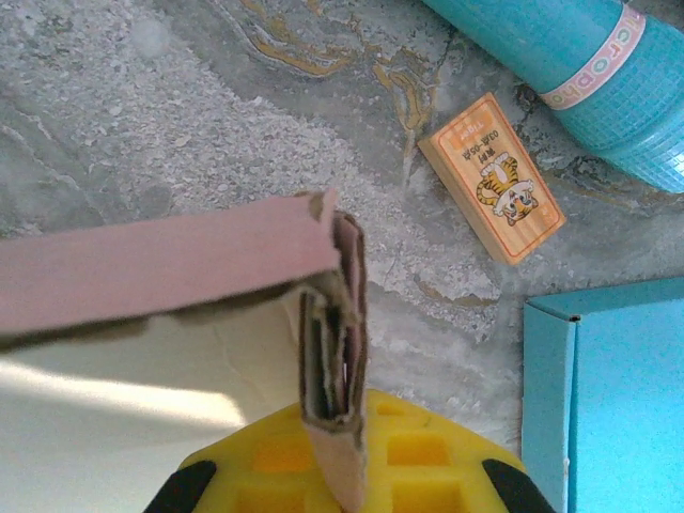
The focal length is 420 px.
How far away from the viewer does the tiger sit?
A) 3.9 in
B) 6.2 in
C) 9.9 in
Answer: B) 6.2 in
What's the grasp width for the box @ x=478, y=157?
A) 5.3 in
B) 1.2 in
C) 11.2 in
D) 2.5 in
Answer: B) 1.2 in
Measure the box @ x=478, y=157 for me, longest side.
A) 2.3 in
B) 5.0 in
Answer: A) 2.3 in
